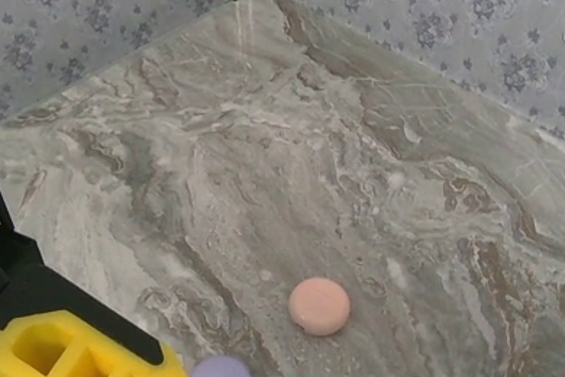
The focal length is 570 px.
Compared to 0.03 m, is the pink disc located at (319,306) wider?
yes
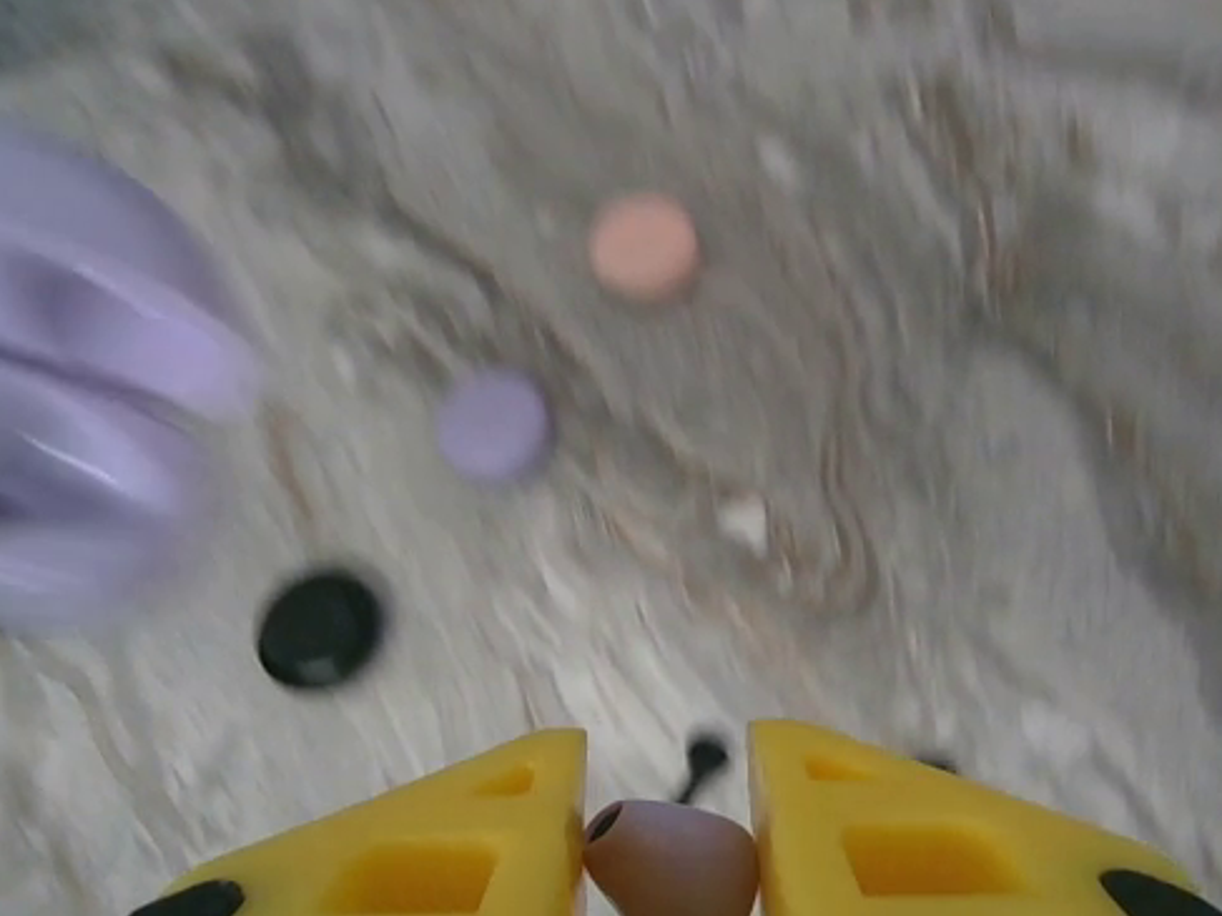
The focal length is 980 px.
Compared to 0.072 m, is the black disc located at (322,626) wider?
no
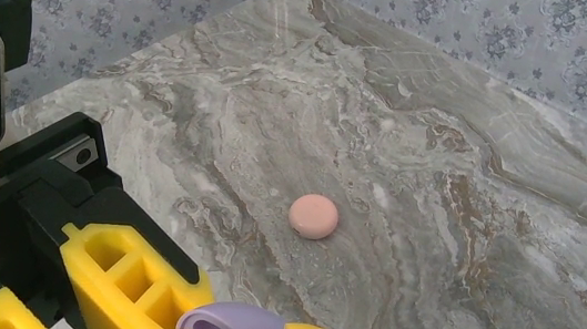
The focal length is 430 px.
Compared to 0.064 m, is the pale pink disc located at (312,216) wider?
no
